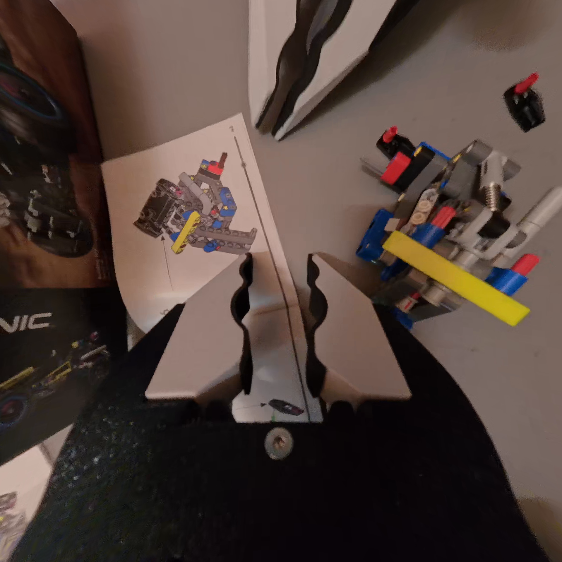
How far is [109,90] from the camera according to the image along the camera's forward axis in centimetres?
17.1

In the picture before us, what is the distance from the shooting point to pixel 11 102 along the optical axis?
11.3 centimetres

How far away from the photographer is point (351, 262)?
0.151 meters

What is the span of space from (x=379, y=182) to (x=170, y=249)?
0.145 m

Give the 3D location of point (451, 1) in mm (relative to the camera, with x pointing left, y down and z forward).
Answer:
(-107, -175, 148)

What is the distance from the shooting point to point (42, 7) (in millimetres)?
143

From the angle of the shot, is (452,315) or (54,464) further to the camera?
(54,464)

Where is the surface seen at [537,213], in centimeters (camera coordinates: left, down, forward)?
(-10.7, -2.8, 9.9)

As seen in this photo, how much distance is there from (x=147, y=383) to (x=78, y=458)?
19 mm

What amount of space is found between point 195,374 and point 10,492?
0.753 ft

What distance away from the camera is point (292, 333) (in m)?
0.153

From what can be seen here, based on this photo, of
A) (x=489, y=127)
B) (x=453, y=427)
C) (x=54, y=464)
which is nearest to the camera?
(x=453, y=427)

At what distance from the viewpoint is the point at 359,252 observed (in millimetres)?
125

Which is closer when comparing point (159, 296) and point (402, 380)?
point (402, 380)

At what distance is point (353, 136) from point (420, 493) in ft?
0.568

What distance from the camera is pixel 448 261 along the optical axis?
0.284 feet

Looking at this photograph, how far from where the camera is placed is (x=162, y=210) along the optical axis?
0.163 m

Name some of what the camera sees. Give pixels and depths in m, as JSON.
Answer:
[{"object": "box", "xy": [45, 182], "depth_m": 0.121}, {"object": "booklet", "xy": [188, 182], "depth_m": 0.162}]
